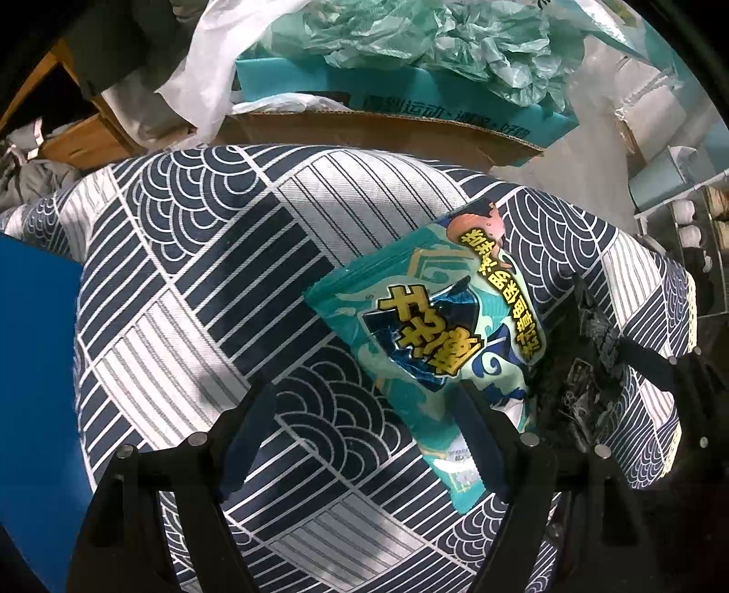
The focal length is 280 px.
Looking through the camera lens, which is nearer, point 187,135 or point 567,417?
point 567,417

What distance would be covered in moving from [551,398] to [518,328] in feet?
0.143

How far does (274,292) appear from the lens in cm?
12.8

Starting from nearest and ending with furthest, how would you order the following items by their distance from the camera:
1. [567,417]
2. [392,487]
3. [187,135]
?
1. [567,417]
2. [392,487]
3. [187,135]

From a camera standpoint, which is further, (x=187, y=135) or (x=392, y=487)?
(x=187, y=135)

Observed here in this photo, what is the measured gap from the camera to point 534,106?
6.83 inches

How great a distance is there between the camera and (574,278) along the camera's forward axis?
13.5 centimetres

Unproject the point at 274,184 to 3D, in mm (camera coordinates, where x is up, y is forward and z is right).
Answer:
(59, 121, -43)

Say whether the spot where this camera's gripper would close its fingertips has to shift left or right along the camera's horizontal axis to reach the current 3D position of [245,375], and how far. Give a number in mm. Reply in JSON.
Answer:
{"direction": "left", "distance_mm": 57}

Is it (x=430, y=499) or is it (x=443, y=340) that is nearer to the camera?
(x=443, y=340)

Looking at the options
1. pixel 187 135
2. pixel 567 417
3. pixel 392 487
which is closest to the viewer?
pixel 567 417

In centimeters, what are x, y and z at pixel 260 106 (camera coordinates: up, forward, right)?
(17.7, 18.7, -9.0)

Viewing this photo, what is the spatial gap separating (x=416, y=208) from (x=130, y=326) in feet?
0.536

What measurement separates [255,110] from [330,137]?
0.265ft

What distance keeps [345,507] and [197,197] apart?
186mm

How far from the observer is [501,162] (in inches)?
10.91

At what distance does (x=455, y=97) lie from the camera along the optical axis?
0.601 feet

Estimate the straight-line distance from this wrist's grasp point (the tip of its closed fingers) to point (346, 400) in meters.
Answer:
0.014

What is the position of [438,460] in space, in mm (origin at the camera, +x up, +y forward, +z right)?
(-78, 125, 39)

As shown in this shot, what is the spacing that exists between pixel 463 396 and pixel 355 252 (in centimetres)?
8.1

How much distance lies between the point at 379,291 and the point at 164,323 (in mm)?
110

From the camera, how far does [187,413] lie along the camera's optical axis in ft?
0.384

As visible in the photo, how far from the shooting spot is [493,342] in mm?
117

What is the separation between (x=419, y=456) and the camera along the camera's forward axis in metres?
0.137

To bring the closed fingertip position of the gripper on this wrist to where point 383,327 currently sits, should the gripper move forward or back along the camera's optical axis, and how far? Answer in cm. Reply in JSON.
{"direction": "back", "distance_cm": 2.4}

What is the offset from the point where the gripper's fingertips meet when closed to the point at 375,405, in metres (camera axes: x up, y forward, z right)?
(-0.015, 0.005, 0.007)

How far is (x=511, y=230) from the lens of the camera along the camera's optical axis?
132 millimetres
